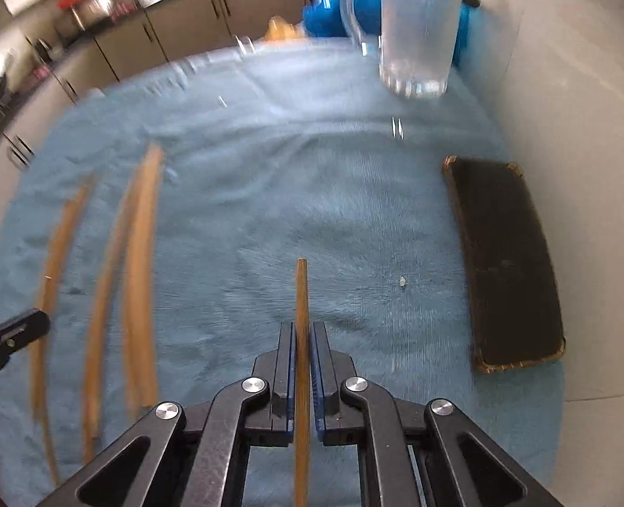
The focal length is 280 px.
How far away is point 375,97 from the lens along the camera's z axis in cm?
24.4

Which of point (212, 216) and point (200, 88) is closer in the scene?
point (212, 216)

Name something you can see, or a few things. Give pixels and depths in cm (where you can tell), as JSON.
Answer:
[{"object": "black phone", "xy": [506, 262], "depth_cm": 15.4}, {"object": "single chopstick", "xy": [301, 294]}, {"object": "glass mug", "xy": [416, 36]}]

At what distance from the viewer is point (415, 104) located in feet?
0.779

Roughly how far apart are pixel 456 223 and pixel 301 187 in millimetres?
115

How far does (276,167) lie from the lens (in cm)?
20.8

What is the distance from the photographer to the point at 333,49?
29.9cm

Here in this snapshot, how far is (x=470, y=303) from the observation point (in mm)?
152

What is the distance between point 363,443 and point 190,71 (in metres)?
0.442

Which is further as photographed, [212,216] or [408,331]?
[212,216]

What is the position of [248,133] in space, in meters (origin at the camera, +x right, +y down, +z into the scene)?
(-0.057, -0.109, 0.230)

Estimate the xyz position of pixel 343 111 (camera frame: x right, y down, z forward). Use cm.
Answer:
(3.1, -13.2, 23.4)

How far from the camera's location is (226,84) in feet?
0.904

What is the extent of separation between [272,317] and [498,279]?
14.6 cm

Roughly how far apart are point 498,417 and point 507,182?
17.3 centimetres

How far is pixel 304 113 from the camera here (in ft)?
0.776

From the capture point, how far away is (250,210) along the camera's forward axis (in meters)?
0.193

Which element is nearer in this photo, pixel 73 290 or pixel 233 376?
pixel 233 376
